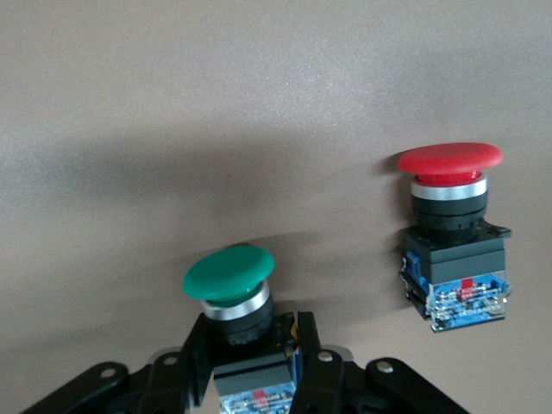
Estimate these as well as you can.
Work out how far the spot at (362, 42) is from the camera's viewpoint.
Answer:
5.3 inches
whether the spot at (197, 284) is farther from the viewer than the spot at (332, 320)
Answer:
no
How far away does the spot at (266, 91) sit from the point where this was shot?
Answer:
5.4 inches
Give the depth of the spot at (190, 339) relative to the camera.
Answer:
5.3 inches
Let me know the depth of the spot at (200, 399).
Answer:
4.9 inches
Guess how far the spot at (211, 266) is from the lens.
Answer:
5.4 inches
